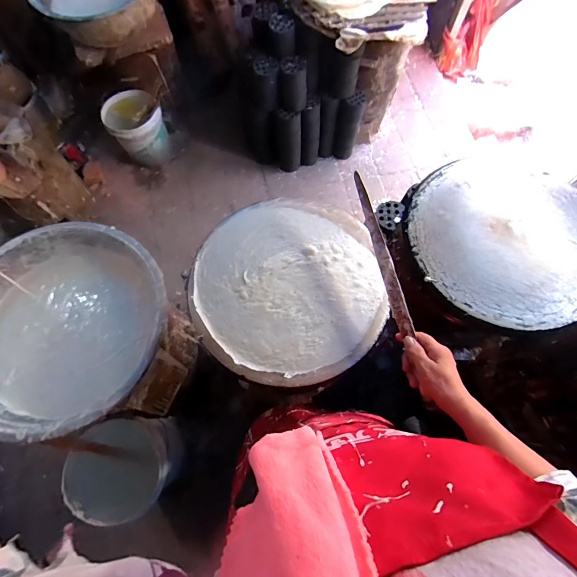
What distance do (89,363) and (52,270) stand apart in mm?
295

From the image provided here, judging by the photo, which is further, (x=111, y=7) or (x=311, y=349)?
(x=111, y=7)

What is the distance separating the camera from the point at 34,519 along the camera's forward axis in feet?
4.19

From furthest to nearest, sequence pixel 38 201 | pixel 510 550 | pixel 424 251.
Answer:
1. pixel 38 201
2. pixel 424 251
3. pixel 510 550

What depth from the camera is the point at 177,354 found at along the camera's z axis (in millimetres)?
977

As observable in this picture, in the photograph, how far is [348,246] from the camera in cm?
63.9

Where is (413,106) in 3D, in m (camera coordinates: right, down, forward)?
(0.719, -1.048, 1.910)

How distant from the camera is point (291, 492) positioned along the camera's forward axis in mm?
251

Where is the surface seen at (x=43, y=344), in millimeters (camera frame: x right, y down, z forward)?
(-604, 139, 821)

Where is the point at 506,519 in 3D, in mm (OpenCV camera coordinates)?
(143, 152, 215)

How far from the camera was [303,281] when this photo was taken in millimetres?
608

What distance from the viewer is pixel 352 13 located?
3.776ft

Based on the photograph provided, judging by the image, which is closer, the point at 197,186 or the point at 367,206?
the point at 367,206

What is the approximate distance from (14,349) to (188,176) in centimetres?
118.9

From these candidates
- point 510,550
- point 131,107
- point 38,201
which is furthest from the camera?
point 131,107

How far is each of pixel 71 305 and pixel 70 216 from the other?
0.94 metres

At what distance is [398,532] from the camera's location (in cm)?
22.3

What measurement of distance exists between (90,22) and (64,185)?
64.4 centimetres

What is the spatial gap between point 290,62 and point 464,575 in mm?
1466

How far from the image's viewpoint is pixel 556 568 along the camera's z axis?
18.2 centimetres

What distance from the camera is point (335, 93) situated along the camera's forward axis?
1.41 meters

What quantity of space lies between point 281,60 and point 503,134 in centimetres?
161.3

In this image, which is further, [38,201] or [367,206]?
[38,201]
